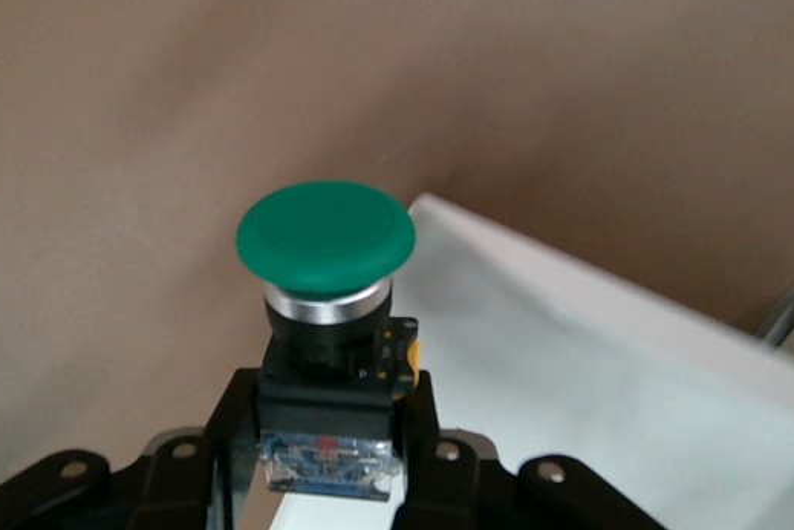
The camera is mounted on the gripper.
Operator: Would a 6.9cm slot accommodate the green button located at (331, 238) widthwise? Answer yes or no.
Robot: yes
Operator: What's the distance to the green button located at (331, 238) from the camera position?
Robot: About 4.9in.
